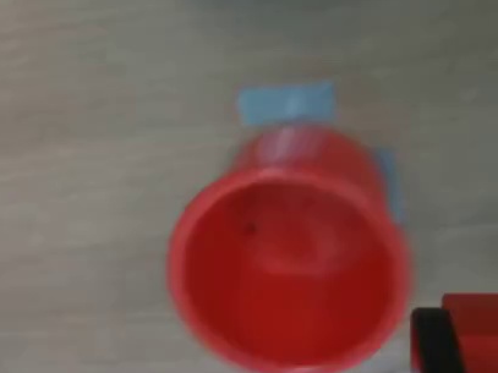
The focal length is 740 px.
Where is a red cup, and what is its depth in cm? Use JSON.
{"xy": [289, 264], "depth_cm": 36.0}
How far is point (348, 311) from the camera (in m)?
0.323
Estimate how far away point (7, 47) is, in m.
0.342
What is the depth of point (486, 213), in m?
0.361
